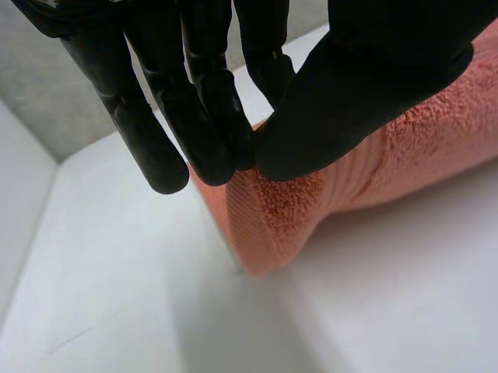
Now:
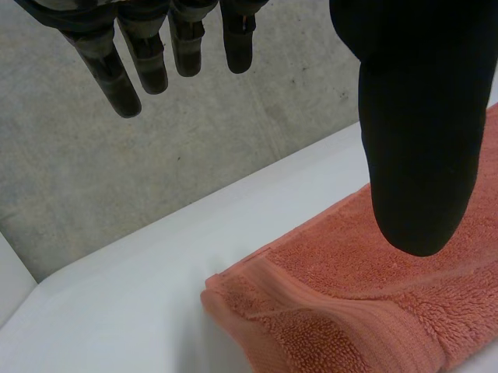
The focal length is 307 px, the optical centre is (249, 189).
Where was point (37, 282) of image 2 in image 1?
[58, 163]
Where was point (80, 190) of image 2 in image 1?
[84, 80]
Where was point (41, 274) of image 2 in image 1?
[60, 156]
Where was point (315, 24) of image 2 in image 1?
out of view
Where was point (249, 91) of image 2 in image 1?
out of view
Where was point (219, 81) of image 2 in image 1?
out of view
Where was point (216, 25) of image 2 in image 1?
out of view
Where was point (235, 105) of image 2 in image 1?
out of view
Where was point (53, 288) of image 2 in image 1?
[78, 167]
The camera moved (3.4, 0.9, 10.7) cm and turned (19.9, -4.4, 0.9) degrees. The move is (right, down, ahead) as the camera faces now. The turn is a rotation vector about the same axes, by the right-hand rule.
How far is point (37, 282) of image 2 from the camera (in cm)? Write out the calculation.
Same point in image 1: (58, 163)
Lens distortion: small
Corrected for the turn = (58, 163) rotated by (-19.9, 4.4, -0.9) degrees = (84, 273)
Shift in x = 84 - 37 = 47 px
Pixels from centre = 84 - 249 = -165 px
Depth = (focal length × move right - pixels from centre × move ahead) / shift = (307 × 3.4 - (-165) × 10.7) / 47 = (1043.8 - (-1765.5)) / 47 = 2809.3 / 47 = 59.8 cm
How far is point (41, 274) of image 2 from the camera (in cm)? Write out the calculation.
Same point in image 1: (60, 156)
Lens distortion: small
Corrected for the turn = (60, 156) rotated by (-19.9, 4.4, -0.9) degrees = (87, 266)
Shift in x = 87 - 41 = 46 px
Pixels from centre = 87 - 249 = -162 px
Depth = (focal length × move right - pixels from centre × move ahead) / shift = (307 × 3.4 - (-162) × 10.7) / 46 = (1043.8 - (-1733.4)) / 46 = 2777.2 / 46 = 60.4 cm
